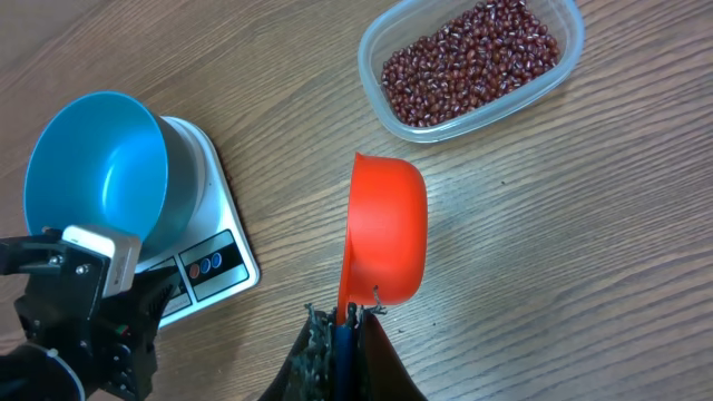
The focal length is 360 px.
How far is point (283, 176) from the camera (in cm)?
38.3
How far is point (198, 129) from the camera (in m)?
0.396
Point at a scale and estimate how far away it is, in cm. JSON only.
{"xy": [208, 256], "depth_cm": 37.2}
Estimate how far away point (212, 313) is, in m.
0.386
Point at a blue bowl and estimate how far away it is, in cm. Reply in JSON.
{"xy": [109, 178], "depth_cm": 38.8}
